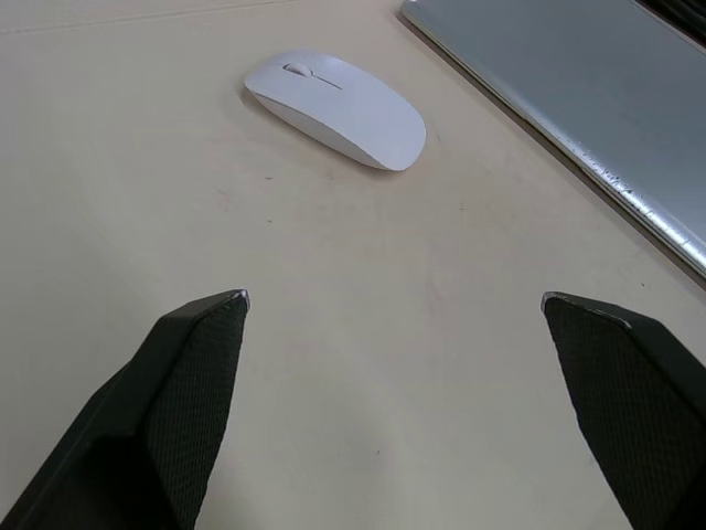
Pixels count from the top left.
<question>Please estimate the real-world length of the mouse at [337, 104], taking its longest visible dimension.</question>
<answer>Roughly 11.0 centimeters at its longest.</answer>
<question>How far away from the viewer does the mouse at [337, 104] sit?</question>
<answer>Somewhere near 25.3 centimeters.</answer>
